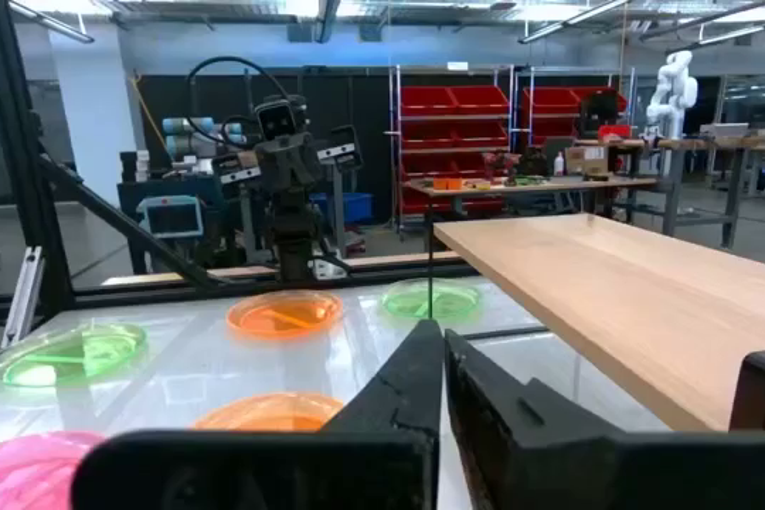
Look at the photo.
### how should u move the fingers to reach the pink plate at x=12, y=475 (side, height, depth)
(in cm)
30.4 centimeters to the left, then 22.6 centimeters down, then 17.3 centimeters forward

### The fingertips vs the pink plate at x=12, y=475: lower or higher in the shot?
higher

